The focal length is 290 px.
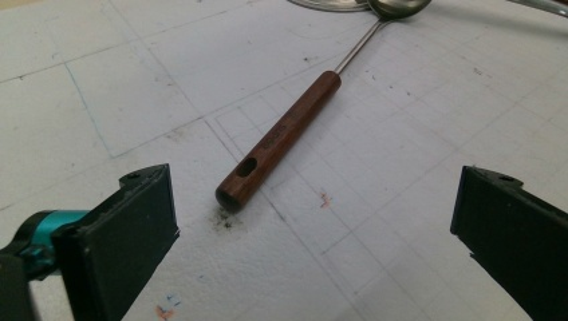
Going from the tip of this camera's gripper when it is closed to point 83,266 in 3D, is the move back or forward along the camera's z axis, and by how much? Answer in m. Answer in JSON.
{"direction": "back", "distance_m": 0.058}

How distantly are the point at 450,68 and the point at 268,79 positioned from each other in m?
0.16

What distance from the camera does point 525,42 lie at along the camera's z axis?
0.28m

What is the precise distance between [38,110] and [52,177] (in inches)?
2.72

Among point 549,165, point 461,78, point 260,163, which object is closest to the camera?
point 260,163

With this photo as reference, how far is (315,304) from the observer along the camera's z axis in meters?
0.14

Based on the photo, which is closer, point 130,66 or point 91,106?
point 91,106

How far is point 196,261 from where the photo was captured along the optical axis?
5.78 inches

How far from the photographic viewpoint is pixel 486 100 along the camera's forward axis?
0.738ft

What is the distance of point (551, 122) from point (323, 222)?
192 millimetres

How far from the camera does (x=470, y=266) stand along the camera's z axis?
0.15 m

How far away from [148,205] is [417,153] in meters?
0.17

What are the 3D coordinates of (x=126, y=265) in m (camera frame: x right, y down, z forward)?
(-0.037, 0.025, 0.067)

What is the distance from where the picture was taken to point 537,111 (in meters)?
0.22

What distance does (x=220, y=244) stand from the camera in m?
0.15

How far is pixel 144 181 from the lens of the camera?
81mm

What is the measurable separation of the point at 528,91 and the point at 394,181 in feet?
0.51

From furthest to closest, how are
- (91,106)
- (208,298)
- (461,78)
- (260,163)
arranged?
1. (461,78)
2. (91,106)
3. (260,163)
4. (208,298)

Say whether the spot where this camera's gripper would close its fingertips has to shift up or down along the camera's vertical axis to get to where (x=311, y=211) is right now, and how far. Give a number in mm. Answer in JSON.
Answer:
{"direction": "down", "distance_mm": 22}

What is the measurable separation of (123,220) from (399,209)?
0.14 m

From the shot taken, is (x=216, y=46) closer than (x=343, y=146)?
No

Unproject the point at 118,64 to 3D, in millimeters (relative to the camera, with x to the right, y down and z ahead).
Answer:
(-140, -81, 243)

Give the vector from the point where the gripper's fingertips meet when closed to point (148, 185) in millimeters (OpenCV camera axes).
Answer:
(-47, -1, -34)

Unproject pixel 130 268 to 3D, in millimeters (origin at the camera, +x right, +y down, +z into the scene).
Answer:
(-37, 26, 69)

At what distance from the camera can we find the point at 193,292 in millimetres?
138

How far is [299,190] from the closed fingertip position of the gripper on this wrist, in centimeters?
6.0

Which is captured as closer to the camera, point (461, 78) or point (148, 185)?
point (148, 185)
